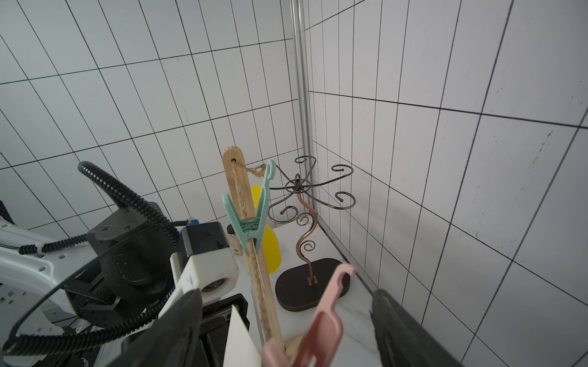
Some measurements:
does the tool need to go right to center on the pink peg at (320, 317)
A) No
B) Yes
B

